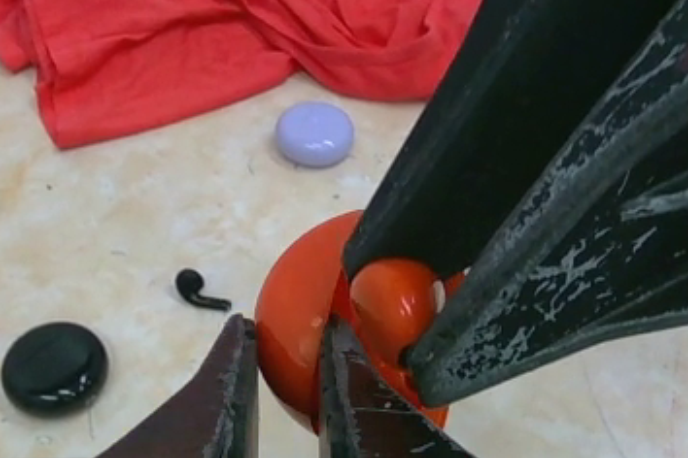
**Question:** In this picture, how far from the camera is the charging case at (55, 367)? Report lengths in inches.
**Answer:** 13.8 inches

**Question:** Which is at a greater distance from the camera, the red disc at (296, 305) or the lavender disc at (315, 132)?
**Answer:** the lavender disc

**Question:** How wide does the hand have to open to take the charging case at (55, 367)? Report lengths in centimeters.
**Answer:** 4.9 centimeters

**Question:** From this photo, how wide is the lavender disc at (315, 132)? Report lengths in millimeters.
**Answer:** 48 millimeters

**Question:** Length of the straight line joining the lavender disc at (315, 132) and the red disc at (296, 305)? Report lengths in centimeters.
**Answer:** 33.5 centimeters

